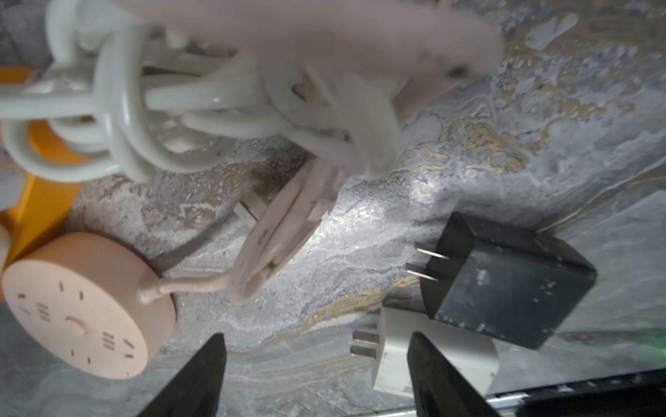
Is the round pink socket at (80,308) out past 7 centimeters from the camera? yes
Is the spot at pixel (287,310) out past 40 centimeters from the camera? no
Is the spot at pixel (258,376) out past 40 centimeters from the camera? no
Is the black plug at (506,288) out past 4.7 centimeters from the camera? yes
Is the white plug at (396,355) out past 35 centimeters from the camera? no
